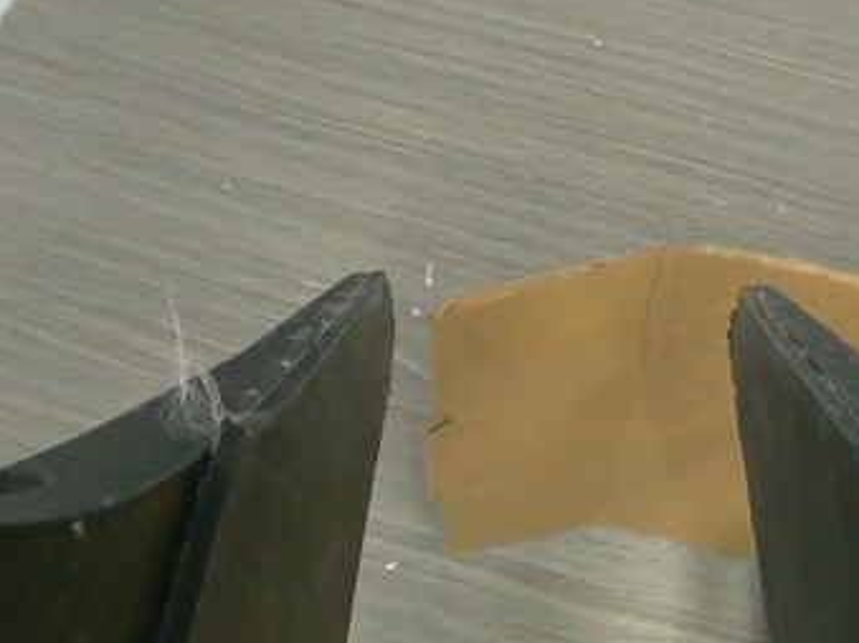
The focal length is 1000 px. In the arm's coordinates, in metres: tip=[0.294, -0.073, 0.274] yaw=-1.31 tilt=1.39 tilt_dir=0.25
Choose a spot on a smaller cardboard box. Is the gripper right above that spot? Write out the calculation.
Smaller cardboard box: pixel (584, 386)
Where the gripper would land: (502, 555)
Offset right in the image ≈ 0.017 m
Offset up in the image ≈ 0.024 m
Image right, in the arm's axes = (cos(yaw), sin(yaw)) = (cos(-1.31), sin(-1.31)) = (0.258, -0.966)
Image up, in the arm's axes = (-sin(yaw), cos(yaw)) = (0.966, 0.258)
Move = offset right · image right + offset up · image up = 0.017 · (0.258, -0.966) + 0.024 · (0.966, 0.258) = (0.028, -0.010) m
Goal = tip + move = (0.294, -0.073) + (0.028, -0.010) = (0.322, -0.083) m
Distance to move = √(0.028² + (-0.010)²) = 0.030 m
Lined up (within 0.02 m)? 0.030 ≥ 0.02, so no
